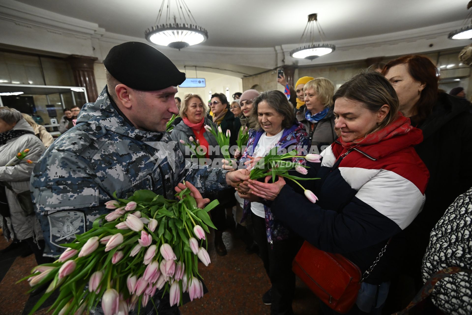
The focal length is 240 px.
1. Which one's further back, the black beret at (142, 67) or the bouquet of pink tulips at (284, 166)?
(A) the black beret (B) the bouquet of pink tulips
(B)
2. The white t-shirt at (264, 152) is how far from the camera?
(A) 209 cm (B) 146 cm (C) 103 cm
(B)
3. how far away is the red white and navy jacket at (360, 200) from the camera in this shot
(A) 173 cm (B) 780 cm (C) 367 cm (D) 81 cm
(D)
